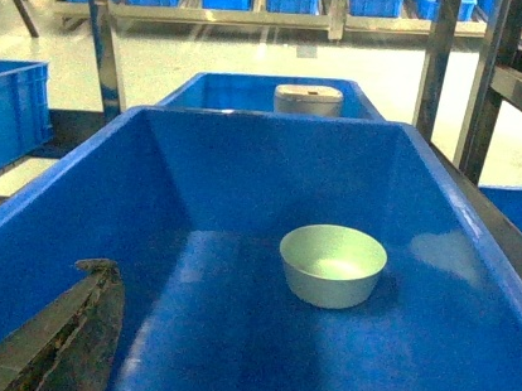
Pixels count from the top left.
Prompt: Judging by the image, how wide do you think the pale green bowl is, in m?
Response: 0.111

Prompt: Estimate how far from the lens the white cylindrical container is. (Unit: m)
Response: 0.934

